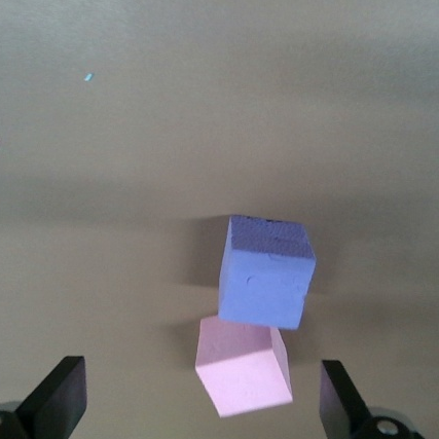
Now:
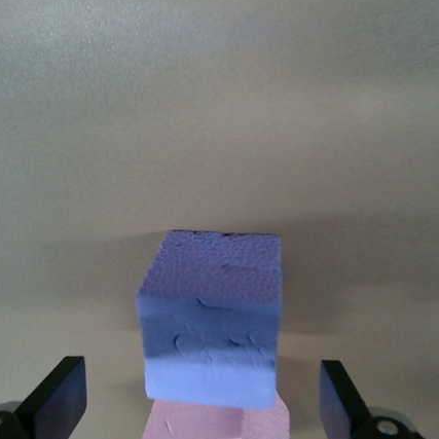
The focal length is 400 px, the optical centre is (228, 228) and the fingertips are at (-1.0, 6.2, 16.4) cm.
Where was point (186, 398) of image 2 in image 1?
[244, 319]
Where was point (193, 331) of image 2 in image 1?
[260, 274]
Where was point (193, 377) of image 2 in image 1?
[253, 305]
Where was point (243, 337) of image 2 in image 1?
[290, 279]
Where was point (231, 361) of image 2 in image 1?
[279, 295]
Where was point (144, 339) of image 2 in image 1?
[229, 279]
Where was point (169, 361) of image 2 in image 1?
[240, 293]
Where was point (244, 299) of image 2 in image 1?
[295, 256]
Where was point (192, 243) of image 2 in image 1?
[250, 223]
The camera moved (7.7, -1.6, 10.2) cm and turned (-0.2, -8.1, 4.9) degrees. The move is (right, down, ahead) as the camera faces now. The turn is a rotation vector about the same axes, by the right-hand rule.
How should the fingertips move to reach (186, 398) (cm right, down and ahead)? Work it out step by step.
Match in image 1: (244, 319)
Lens distortion: small
Without the rotation = (244, 319) rotated by (0.2, 8.1, -4.9) degrees = (309, 315)
Parallax in x = 309 - 186 = 123 px
Pixels from centre = 309 - 228 = 81 px
Depth = (focal length * move right - pixels from centre * move ahead) / parallax = (400 * 7.7 - 81 * 10.2) / 123 = (3080 - 826.2) / 123 = 2253.8 / 123 = 18.3 cm
Right of the camera = (x - centre x) * depth / focal length = (186 - 228) * 18.3 / 400 = -1.9 cm
Down from the camera = (y - centre y) * depth / focal length = (398 - 228) * 18.3 / 400 = 7.8 cm
From the fingertips = (right, down, depth) - fingertips = (-1.9, 7.8, 18.3) - (-1.0, 6.2, 16.4) = (-0.9, 1.6, 1.9) cm
Would closing now pinch that exact spot? no
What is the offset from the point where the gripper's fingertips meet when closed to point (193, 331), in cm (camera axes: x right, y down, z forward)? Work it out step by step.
Match in image 1: (260, 274)
Lens distortion: small
Without the rotation = (260, 274) rotated by (0.2, 8.1, -4.9) degrees = (322, 268)
Parallax in x = 322 - 193 = 129 px
Pixels from centre = 322 - 228 = 94 px
Depth = (focal length * move right - pixels from centre * move ahead) / parallax = (400 * 7.7 - 94 * 10.2) / 129 = (3080 - 958.8) / 129 = 2121.2 / 129 = 16.4 cm
Right of the camera = (x - centre x) * depth / focal length = (193 - 228) * 16.4 / 400 = -1.4 cm
Down from the camera = (y - centre y) * depth / focal length = (331 - 228) * 16.4 / 400 = 4.2 cm
From the fingertips = (right, down, depth) - fingertips = (-1.4, 4.2, 16.4) - (-1.0, 6.2, 16.4) = (-0.4, -2.0, 0.0) cm
Would closing now pinch that exact spot? no
